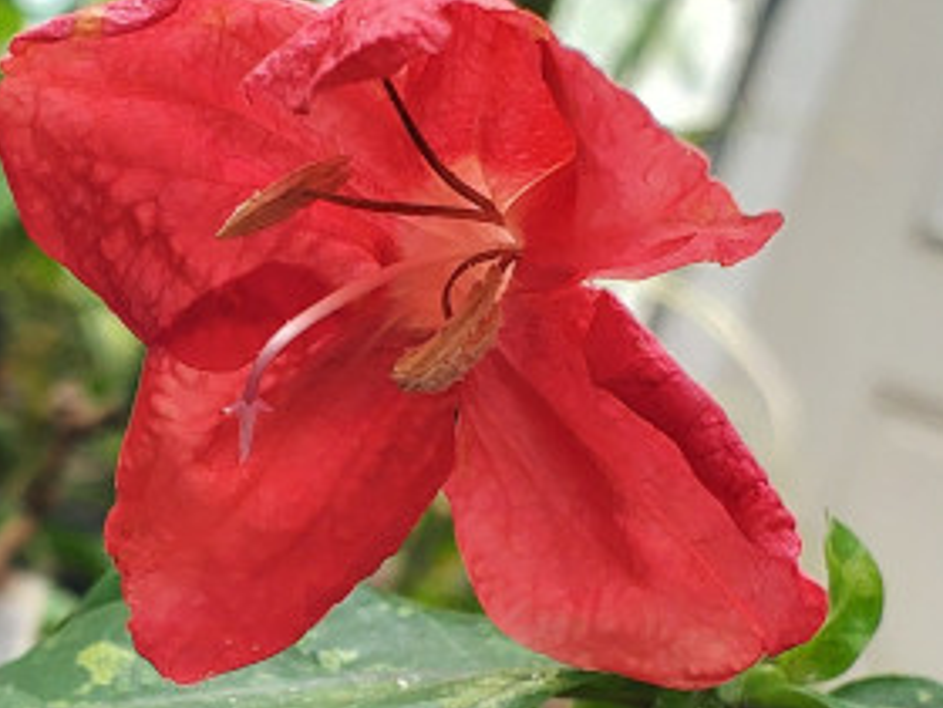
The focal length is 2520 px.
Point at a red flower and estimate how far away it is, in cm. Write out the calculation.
Location: (395, 318)
Edges: (52, 21), (759, 655)
Apparent size = √((759 - 52)² + (655 - 21)²) = 950 px
True size ≈ 6.2 cm
Depth = focal length × true size / apparent size = 2520 × 6.2 / 950 = 16.4 cm
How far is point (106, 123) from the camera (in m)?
0.164
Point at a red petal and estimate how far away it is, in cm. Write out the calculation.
Location: (166, 163)
Edges: (99, 8), (250, 355)
Apparent size = √((250 - 99)² + (355 - 8)²) = 378 px
True size ≈ 2.5 cm
Depth = focal length × true size / apparent size = 2520 × 2.5 / 378 = 16.7 cm
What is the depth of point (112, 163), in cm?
16.6
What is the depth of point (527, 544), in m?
0.166
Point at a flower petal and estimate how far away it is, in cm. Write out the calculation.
Location: (618, 507)
Edges: (496, 352), (742, 669)
Apparent size = √((742 - 496)² + (669 - 352)²) = 401 px
True size ≈ 2.6 cm
Depth = focal length × true size / apparent size = 2520 × 2.6 / 401 = 16.3 cm
